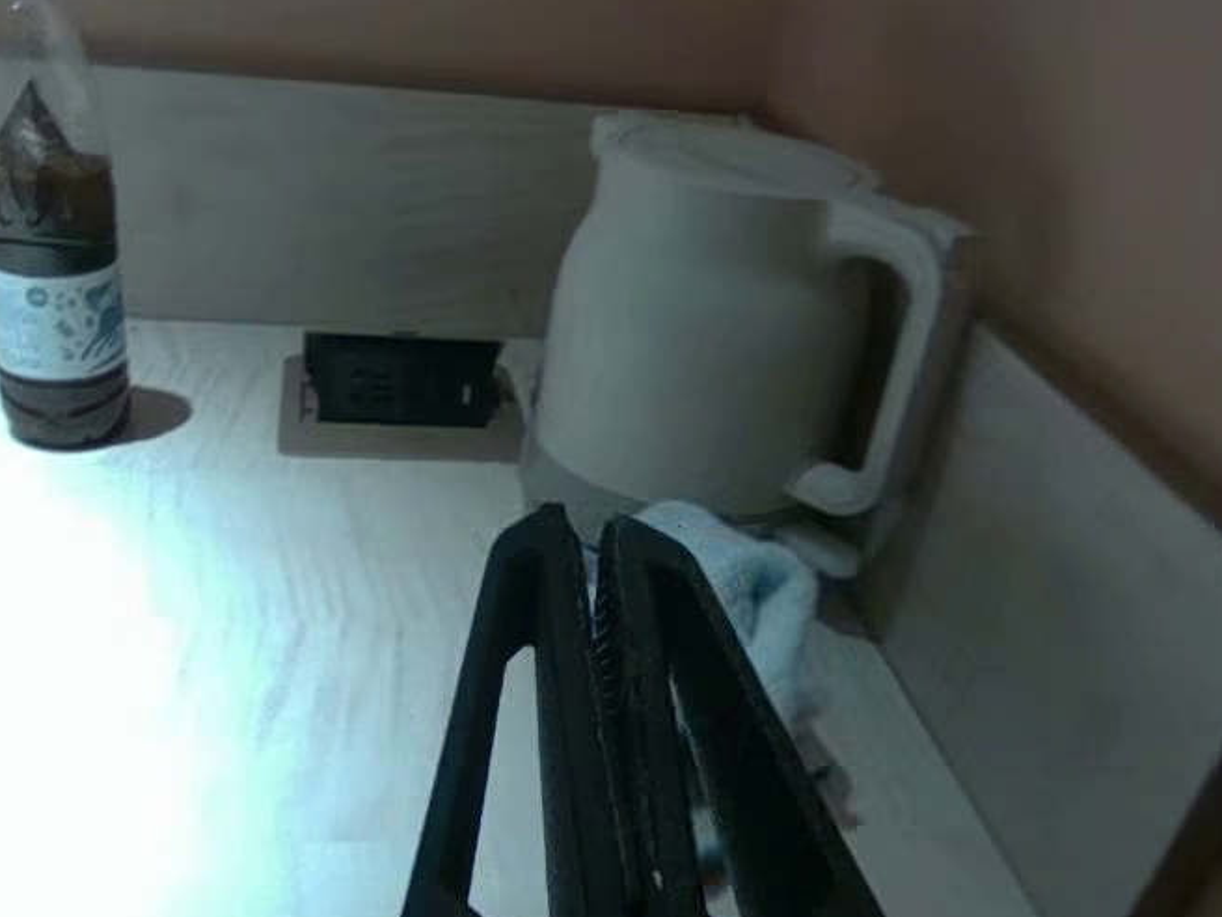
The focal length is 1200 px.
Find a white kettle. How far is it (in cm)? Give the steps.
Location: (701, 353)
Endpoints: (551, 303), (933, 395)
Apparent size = sqrt((933 - 551)**2 + (395 - 303)**2) = 393 px
True size ~ 17.3 cm
Distance from the camera = focal length * true size / apparent size = 1200 * 17.3 / 393 = 52.8 cm
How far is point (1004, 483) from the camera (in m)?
0.44
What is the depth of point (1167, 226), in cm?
38.2
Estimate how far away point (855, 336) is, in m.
0.50
